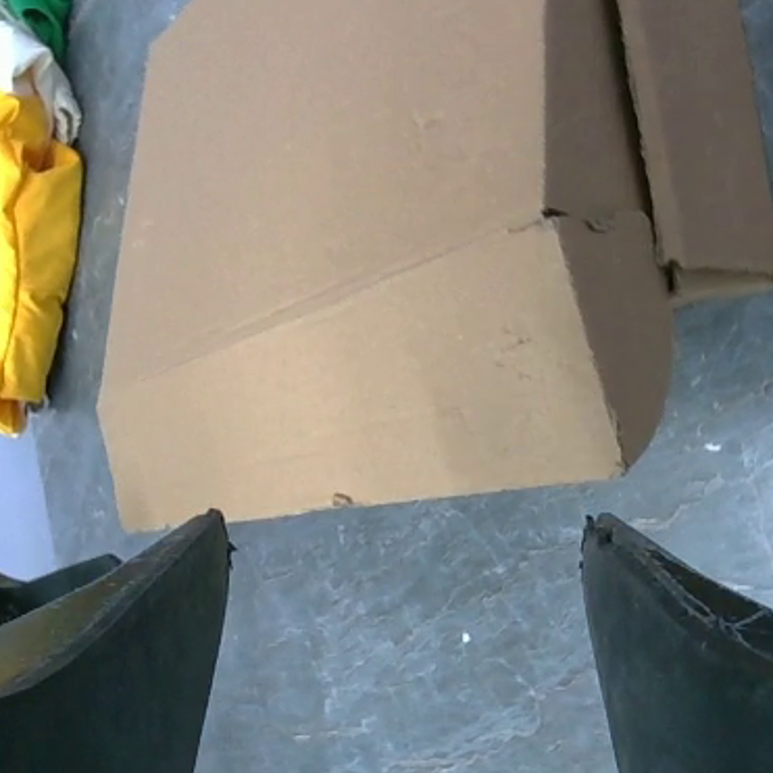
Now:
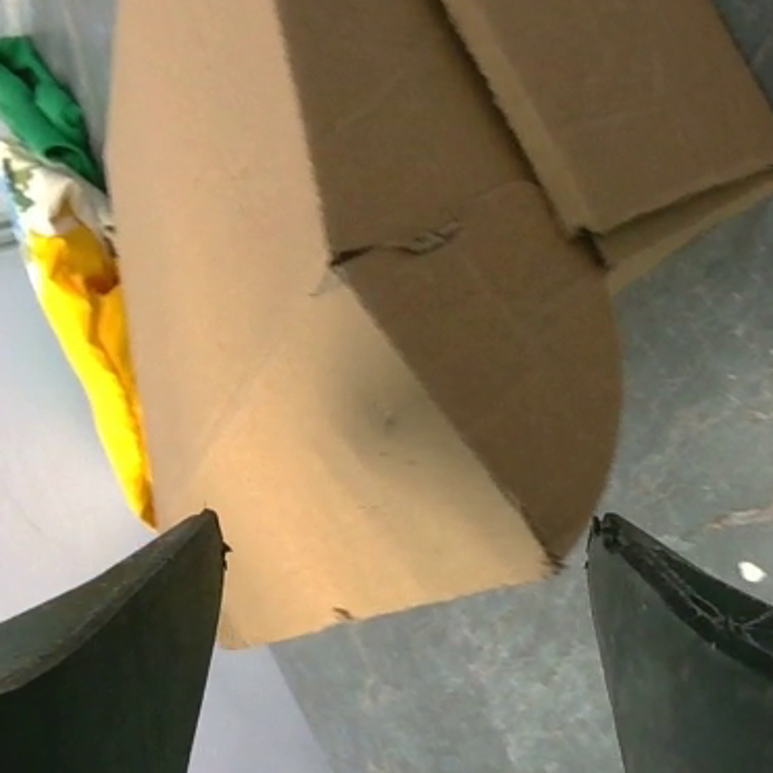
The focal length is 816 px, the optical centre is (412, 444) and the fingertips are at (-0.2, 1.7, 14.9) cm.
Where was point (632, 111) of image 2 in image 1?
[715, 198]
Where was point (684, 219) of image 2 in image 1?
[719, 283]
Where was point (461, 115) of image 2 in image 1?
[626, 153]
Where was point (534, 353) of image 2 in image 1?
[633, 330]
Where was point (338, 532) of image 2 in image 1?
[389, 425]
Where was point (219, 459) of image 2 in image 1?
[268, 343]
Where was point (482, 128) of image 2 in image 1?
[628, 166]
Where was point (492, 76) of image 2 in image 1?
[646, 135]
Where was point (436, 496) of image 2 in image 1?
[533, 405]
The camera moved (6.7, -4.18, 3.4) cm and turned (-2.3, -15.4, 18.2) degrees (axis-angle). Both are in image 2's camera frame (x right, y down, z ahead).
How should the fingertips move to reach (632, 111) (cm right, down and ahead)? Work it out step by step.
In image 1: (715, 198)
Lens distortion: small
With the camera's turn undone = (715, 198) rotated by (2.3, 15.4, -18.2) degrees = (883, -9)
Shift in x = 883 − 632 = 251 px
Pixels from centre = 883 − 412 = 471 px
Depth = (focal length × move right − pixels from centre × move ahead) / shift = (816 × 6.7 − 471 × 3.4) / 251 = (5467.2 − 1601.4) / 251 = 3865.8 / 251 = 15.4 cm
Right of the camera = (x − centre x) × depth / focal length = (632 − 412) × 15.4 / 816 = 4.2 cm
Down from the camera = (y − centre y) × depth / focal length = (111 − 444) × 15.4 / 816 = -6.3 cm
Offset = (right, down, depth) − fingertips = (4.2, -6.3, 15.4) − (-0.2, 1.7, 14.9) = (4.4, -8.0, 0.5) cm
Between the fingers? no
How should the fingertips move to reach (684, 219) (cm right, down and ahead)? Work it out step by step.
In image 1: (719, 283)
Lens distortion: small
With the camera's turn undone = (719, 283) rotated by (2.3, 15.4, -18.2) degrees = (919, 83)
Shift in x = 919 − 684 = 235 px
Pixels from centre = 919 − 412 = 507 px
Depth = (focal length × move right − pixels from centre × move ahead) / shift = (816 × 6.7 − 507 × 3.4) / 235 = (5467.2 − 1723.8) / 235 = 3743.4 / 235 = 15.9 cm
Right of the camera = (x − centre x) × depth / focal length = (684 − 412) × 15.9 / 816 = 5.3 cm
Down from the camera = (y − centre y) × depth / focal length = (219 − 444) × 15.9 / 816 = -4.4 cm
Offset = (right, down, depth) − fingertips = (5.3, -4.4, 15.9) − (-0.2, 1.7, 14.9) = (5.5, -6.1, 1.0) cm
Between the fingers? no
